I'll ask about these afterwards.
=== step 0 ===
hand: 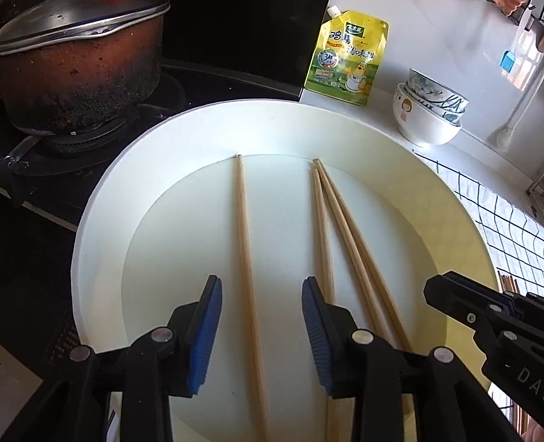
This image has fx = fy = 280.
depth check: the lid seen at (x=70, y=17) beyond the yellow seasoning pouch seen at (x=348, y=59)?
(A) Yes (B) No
B

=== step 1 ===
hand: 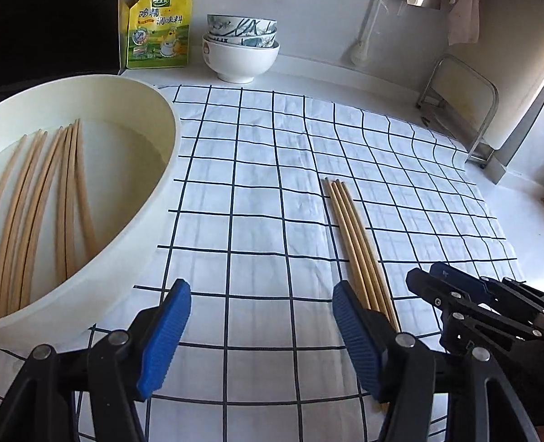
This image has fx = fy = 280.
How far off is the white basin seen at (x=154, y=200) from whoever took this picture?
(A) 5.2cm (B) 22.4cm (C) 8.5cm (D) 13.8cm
D

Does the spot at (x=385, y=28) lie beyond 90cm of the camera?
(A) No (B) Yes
A

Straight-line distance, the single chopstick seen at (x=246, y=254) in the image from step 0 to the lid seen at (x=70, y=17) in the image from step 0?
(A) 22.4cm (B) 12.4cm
A

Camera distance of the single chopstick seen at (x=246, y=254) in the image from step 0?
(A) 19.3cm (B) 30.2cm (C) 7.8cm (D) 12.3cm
A

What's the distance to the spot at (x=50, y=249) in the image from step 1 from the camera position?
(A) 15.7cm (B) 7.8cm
A

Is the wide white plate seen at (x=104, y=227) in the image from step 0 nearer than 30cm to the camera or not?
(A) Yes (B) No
A

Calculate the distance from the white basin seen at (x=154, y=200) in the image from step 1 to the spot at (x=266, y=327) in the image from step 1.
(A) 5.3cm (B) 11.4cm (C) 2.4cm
B

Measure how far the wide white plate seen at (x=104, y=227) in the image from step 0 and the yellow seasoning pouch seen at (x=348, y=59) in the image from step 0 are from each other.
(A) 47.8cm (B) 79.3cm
A

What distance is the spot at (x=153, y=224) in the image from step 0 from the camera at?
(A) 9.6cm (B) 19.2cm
B

